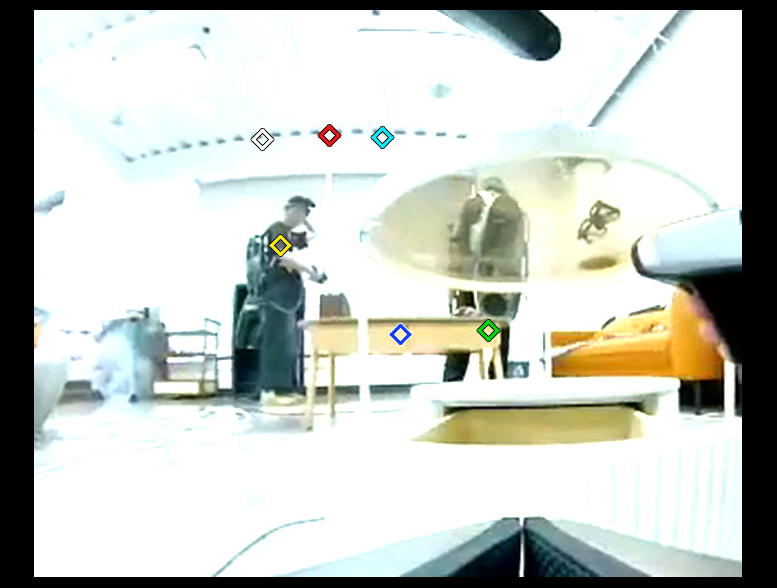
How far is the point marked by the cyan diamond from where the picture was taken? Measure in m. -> 3.93
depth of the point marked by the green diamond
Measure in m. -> 1.38
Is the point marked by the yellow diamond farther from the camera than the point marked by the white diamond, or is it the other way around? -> point marked by the white diamond
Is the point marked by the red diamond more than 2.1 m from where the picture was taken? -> yes
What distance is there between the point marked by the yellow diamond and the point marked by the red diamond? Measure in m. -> 1.96
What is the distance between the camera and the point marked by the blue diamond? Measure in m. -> 1.40
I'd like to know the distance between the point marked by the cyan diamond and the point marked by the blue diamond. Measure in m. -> 3.20
